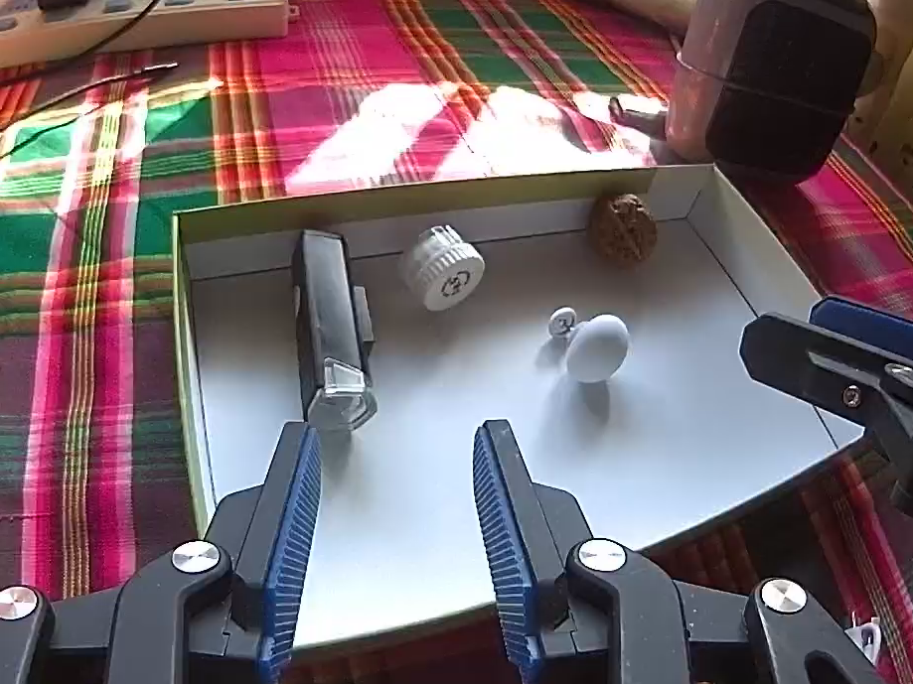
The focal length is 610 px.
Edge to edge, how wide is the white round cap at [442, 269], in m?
0.028 meters
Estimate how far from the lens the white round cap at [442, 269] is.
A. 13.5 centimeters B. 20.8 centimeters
B. 20.8 centimeters
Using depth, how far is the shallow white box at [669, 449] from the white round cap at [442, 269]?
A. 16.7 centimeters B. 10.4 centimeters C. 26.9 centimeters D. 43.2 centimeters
B. 10.4 centimeters
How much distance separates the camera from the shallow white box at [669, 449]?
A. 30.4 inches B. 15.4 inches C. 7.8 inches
C. 7.8 inches
